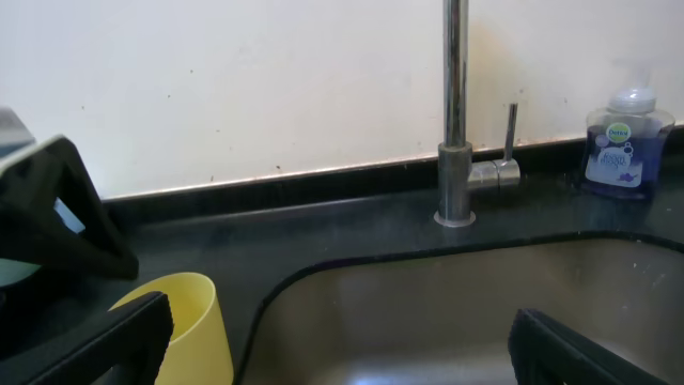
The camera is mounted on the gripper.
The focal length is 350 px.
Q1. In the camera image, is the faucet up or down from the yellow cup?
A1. Up

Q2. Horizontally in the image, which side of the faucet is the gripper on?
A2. Left

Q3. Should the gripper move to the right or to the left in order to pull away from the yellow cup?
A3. Right

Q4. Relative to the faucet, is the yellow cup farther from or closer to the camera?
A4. Closer

